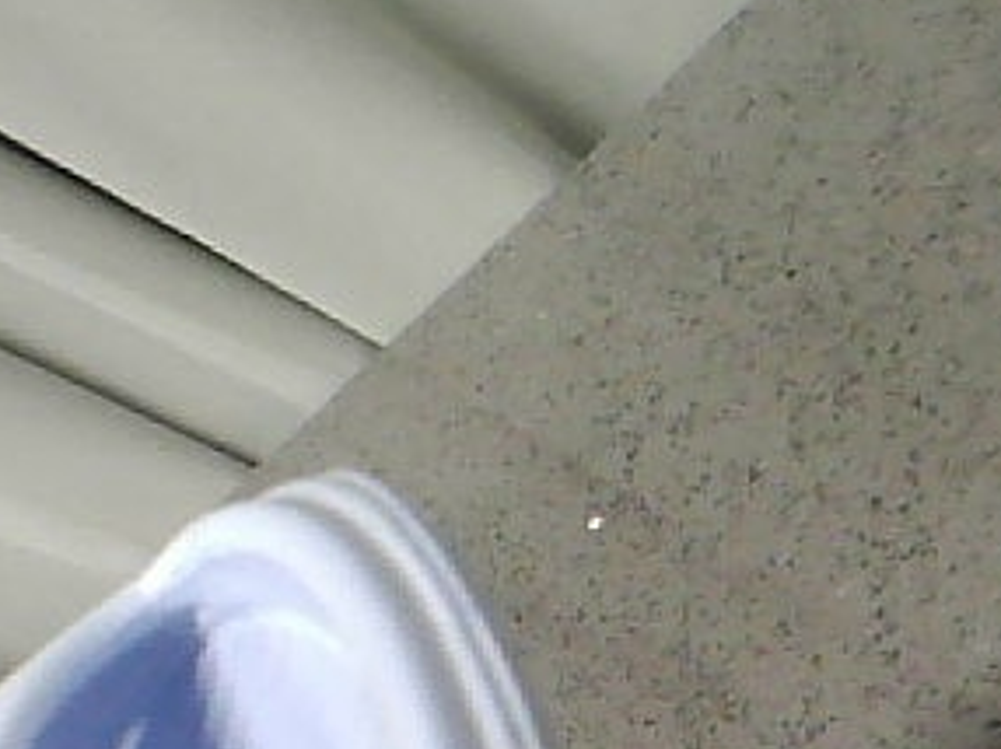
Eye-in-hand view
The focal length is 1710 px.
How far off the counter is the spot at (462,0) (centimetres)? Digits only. 5.7
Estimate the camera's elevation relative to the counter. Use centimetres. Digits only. 25.6
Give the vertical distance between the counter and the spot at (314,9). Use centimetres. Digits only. 9.6
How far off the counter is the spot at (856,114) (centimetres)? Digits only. 0.0
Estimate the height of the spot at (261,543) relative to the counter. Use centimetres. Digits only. 19.5
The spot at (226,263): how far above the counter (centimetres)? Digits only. 6.3
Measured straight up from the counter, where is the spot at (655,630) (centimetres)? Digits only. 0.0
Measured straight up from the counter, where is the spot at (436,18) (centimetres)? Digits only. 6.0
